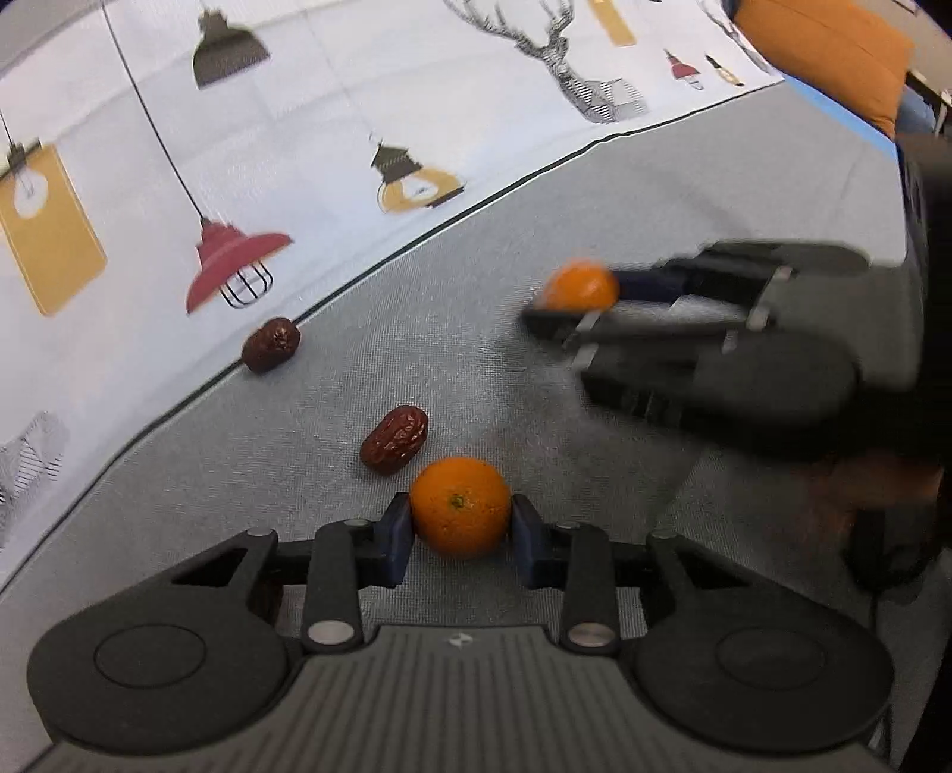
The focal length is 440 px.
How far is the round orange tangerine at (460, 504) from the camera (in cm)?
14.1
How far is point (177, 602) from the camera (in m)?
0.058
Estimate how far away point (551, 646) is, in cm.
5.8
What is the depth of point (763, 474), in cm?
16.7
